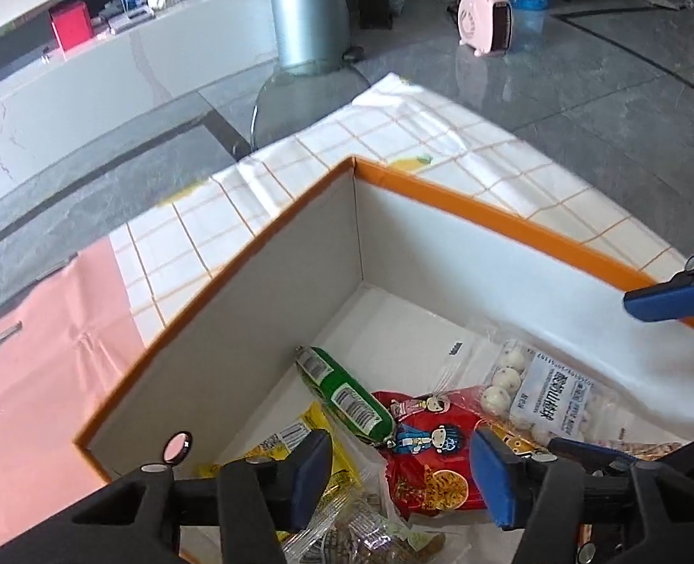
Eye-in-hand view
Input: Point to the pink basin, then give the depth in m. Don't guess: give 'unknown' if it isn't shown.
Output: unknown
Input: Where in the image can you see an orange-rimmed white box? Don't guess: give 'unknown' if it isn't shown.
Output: (462, 212)
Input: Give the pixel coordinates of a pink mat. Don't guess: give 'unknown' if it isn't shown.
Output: (15, 359)
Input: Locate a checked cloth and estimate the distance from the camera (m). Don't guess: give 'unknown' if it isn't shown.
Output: (462, 141), 0.466 meters
